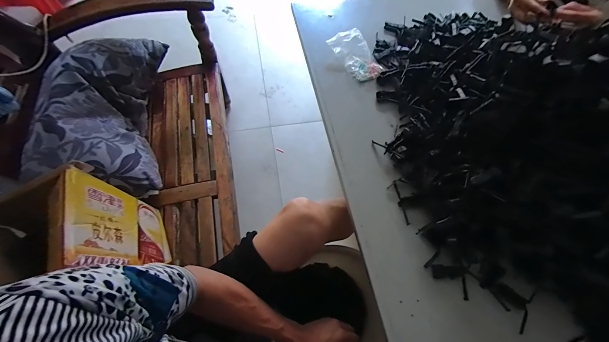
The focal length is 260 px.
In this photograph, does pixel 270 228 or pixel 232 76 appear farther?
pixel 232 76

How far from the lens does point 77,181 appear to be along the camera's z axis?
48.2cm

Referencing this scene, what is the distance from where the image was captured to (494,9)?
2.359ft

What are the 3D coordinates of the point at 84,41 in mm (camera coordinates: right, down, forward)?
(-706, -416, 837)

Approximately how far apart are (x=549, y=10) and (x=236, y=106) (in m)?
1.11

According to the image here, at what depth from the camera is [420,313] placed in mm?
401

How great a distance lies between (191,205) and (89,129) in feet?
1.05

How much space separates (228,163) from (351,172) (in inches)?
16.44

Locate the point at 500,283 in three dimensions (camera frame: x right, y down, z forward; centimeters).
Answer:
(31.1, 17.9, 41.4)

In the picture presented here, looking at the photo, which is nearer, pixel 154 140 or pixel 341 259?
pixel 154 140

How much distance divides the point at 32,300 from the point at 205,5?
0.85m

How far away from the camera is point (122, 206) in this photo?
0.56 meters

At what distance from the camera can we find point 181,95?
0.90m

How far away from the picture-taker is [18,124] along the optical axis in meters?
0.66

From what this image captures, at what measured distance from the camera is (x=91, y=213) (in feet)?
1.57

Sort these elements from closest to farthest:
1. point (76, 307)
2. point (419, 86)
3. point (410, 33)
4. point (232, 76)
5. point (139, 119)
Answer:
1. point (76, 307)
2. point (419, 86)
3. point (410, 33)
4. point (139, 119)
5. point (232, 76)

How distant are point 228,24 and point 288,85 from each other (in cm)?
59.5

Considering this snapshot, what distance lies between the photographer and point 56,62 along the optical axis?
71.2 centimetres

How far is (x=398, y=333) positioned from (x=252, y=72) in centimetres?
130.1

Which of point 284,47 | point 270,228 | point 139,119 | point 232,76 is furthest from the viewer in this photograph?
point 284,47

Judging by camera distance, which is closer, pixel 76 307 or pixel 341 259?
pixel 76 307

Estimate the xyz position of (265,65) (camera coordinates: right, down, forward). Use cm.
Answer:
(-20.7, -56.8, 140.4)

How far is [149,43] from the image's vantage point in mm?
835
